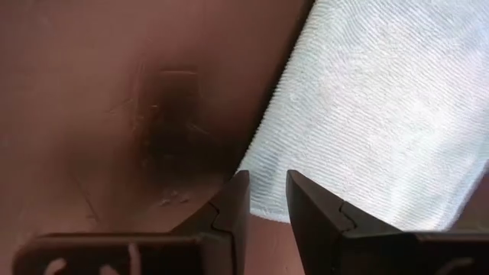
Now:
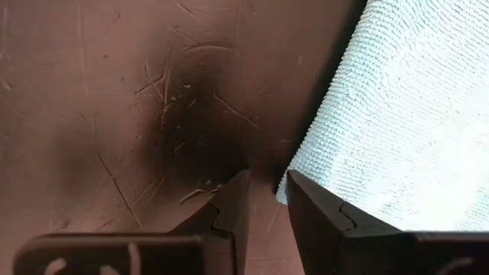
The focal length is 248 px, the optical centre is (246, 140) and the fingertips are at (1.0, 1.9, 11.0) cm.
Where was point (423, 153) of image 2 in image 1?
[361, 155]
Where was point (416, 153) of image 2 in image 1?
[354, 155]
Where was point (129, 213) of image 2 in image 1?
[99, 222]
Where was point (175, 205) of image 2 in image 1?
[144, 214]
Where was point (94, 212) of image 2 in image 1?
[65, 223]
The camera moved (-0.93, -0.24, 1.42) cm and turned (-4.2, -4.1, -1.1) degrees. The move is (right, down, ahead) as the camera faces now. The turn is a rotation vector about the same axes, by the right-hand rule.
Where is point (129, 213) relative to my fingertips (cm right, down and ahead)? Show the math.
Same point in image 1: (99, 222)
Lens distortion: small
With the camera's turn undone = (99, 222) rotated by (4.2, 4.1, 1.1) degrees = (123, 197)
Shift in y = 197 - 213 = -16 px
Pixels from centre = 197 - 140 = 57 px
Depth = (focal length * move down - pixels from centre * move ahead) / shift = (248 * (-0.24) - 57 * 1.42) / (-16) = (-59.52 - 80.94) / (-16) = -140.46 / (-16) = 8.8 cm
Right of the camera = (x - centre x) * depth / focal length = (129 - 246) * 8.8 / 248 = -4.2 cm
Down from the camera = (y - centre y) * depth / focal length = (213 - 140) * 8.8 / 248 = 2.6 cm
Offset = (right, down, depth) - fingertips = (-4.2, 2.6, 8.8) - (1.0, 1.9, 11.0) = (-5.2, 0.7, -2.2) cm
Between the fingers? no
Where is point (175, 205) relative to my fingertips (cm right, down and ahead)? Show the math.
Same point in image 1: (144, 214)
Lens distortion: small
With the camera's turn undone = (144, 214) rotated by (4.2, 4.1, 1.1) degrees = (165, 191)
Shift in y = 191 - 205 = -14 px
Pixels from centre = 191 - 140 = 51 px
Depth = (focal length * move down - pixels from centre * move ahead) / shift = (248 * (-0.24) - 51 * 1.42) / (-14) = (-59.52 - 72.42) / (-14) = -131.94 / (-14) = 9.4 cm
Right of the camera = (x - centre x) * depth / focal length = (175 - 246) * 9.4 / 248 = -2.7 cm
Down from the camera = (y - centre y) * depth / focal length = (205 - 140) * 9.4 / 248 = 2.5 cm
Offset = (right, down, depth) - fingertips = (-2.7, 2.5, 9.4) - (1.0, 1.9, 11.0) = (-3.7, 0.6, -1.6) cm
Between the fingers? maybe
